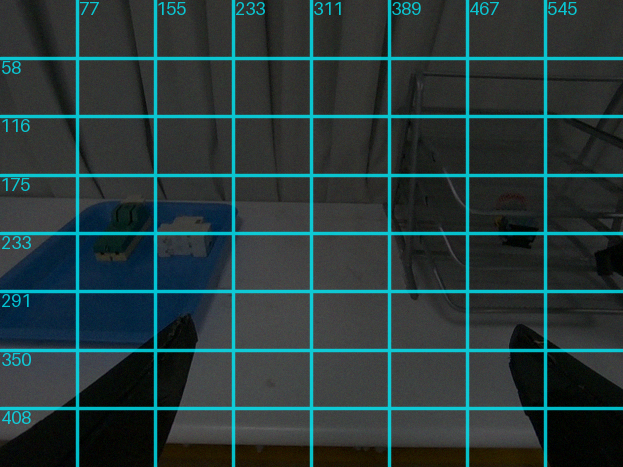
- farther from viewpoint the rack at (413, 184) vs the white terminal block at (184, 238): the white terminal block
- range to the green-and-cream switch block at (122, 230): 0.591 meters
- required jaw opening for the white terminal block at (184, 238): 0.083 meters
